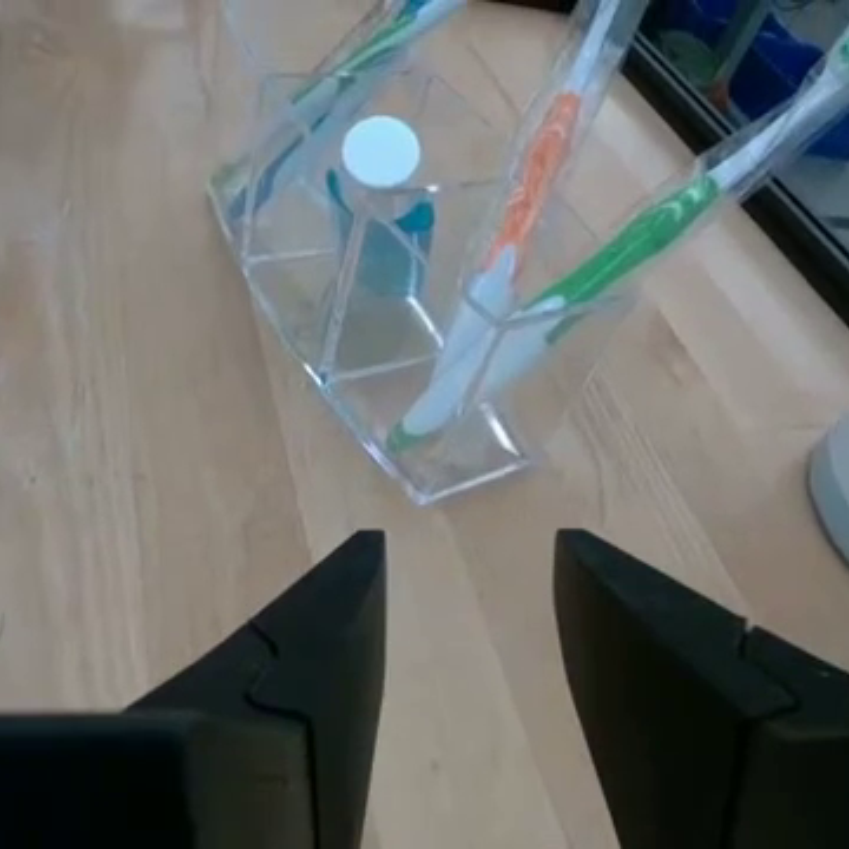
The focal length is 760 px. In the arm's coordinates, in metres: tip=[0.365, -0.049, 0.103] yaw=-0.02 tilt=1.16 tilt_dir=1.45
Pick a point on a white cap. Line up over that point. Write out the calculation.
White cap: pixel (383, 152)
Where the gripper would land: (348, 807)
Error right in the picture ≈ -0.011 m, ignoring height (the point only appears right of the landing spot because of the viewpoint)
Error up in the picture ≈ 0.154 m
Picture right, in the arm's axes = (cos(yaw), sin(yaw)) = (cos(-0.02), sin(-0.02)) = (1.000, -0.020)
Picture up, in the arm's axes = (-sin(yaw), cos(yaw)) = (0.020, 1.000)
Move = error right * picture right + error up * picture up = -0.011 * (1.000, -0.020) + 0.154 * (0.020, 1.000) = (-0.008, 0.154) m
Goal = tip + move = (0.365, -0.049) + (-0.008, 0.154) = (0.357, 0.105) m
Length of the move = sqrt((-0.008)^2 + 0.154^2) = 0.154 m
Lined up already (within 0.02 m)? 0.154 >= 0.02, so no
